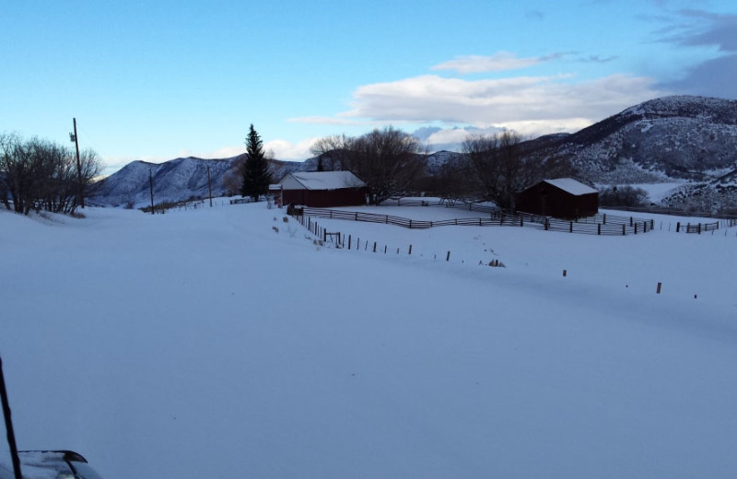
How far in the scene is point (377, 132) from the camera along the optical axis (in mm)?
59594

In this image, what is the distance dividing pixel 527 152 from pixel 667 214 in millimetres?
19665

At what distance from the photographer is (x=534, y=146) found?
200ft

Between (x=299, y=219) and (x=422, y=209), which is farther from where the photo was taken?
(x=422, y=209)

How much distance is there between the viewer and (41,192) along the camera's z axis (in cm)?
3152

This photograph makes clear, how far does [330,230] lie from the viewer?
36.7 meters

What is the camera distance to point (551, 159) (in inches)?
2084

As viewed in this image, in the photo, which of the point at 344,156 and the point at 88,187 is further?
the point at 344,156

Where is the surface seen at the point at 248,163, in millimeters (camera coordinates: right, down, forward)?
(-16909, -10690, 66438)

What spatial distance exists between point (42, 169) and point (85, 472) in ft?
114

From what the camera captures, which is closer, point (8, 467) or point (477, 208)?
point (8, 467)

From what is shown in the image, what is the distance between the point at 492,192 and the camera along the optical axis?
51.3 m

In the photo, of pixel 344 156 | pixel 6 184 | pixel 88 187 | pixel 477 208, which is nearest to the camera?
pixel 6 184

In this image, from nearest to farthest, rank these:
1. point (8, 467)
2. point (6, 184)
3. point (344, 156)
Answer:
point (8, 467) → point (6, 184) → point (344, 156)

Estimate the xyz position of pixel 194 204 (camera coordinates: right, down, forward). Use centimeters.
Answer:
(-2514, -513, 6838)

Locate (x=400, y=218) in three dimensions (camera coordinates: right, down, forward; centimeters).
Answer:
(287, -187, 4259)

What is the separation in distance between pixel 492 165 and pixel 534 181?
4830 millimetres

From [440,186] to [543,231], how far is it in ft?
87.6

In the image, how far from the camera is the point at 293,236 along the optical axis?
29.5 m

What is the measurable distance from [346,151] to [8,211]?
44821mm

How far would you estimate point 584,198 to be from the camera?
47031mm

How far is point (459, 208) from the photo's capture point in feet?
181

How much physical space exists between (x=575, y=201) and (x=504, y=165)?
27.2 ft
